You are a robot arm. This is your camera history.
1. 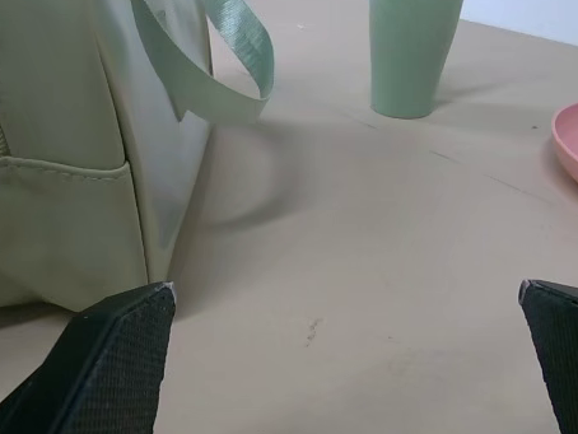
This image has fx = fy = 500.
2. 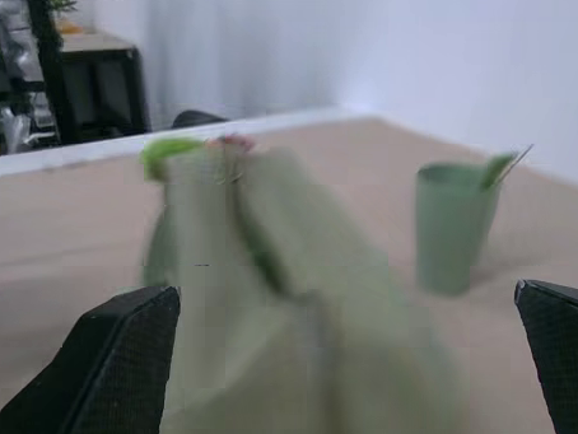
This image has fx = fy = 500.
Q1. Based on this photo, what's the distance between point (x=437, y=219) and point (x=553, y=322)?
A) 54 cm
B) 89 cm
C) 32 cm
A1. C

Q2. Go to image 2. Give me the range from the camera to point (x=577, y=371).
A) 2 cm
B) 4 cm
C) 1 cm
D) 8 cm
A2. D

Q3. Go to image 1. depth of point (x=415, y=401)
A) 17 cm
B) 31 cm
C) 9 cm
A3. A

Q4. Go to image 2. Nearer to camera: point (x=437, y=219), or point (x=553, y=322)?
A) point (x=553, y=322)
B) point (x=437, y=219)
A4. A

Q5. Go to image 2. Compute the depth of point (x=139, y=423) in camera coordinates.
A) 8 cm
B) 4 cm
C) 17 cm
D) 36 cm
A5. A

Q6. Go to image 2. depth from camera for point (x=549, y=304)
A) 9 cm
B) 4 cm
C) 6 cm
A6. A

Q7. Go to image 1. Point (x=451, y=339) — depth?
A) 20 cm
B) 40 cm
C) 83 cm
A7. A

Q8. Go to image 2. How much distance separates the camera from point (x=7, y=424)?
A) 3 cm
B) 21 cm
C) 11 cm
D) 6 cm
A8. D

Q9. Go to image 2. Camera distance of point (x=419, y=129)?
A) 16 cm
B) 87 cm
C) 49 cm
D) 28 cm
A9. B

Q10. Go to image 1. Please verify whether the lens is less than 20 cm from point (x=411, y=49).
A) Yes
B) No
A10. B

